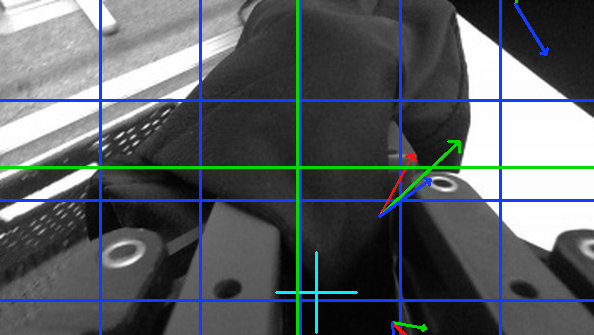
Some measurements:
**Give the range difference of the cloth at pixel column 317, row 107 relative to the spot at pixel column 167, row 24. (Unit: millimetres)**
-1389

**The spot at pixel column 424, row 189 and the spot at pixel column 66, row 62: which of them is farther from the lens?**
spot at pixel column 66, row 62

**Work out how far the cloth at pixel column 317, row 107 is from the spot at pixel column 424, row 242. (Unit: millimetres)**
39

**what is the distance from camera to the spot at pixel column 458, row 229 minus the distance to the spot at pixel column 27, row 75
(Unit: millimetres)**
-1184

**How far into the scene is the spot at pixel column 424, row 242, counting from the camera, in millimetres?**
70

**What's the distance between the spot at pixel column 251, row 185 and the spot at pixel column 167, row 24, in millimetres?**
1603

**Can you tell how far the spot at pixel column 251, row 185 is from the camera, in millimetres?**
78

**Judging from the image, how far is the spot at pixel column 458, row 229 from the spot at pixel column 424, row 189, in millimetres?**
14

